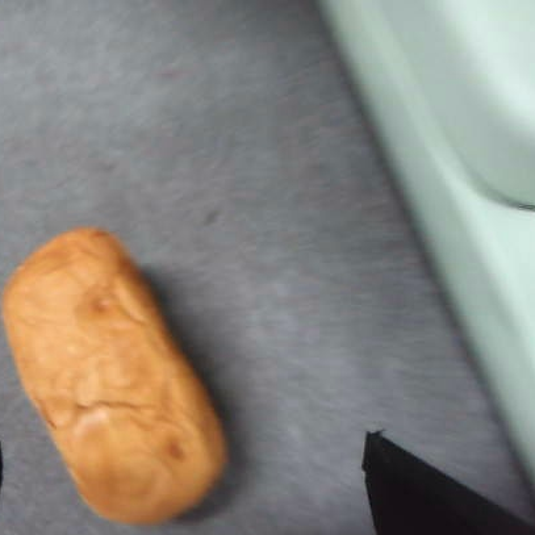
1. Could a parallel gripper set to 0.084 m close around the cracked orange-brown potato?
yes
2. Compute the real length of the cracked orange-brown potato.
roughly 0.091 m
